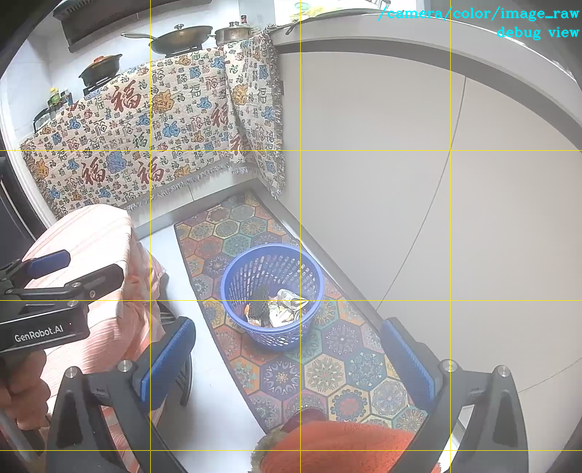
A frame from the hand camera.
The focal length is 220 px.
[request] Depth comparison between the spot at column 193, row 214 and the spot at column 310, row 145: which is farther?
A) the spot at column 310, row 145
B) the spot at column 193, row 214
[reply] B
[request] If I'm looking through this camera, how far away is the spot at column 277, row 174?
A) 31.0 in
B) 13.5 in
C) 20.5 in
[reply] A
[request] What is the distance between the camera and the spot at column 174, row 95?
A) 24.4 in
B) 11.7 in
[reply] A
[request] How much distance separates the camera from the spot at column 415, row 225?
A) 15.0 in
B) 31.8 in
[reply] A
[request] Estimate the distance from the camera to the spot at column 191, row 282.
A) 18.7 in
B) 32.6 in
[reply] B
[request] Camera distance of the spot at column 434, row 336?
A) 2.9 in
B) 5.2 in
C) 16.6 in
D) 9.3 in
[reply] C
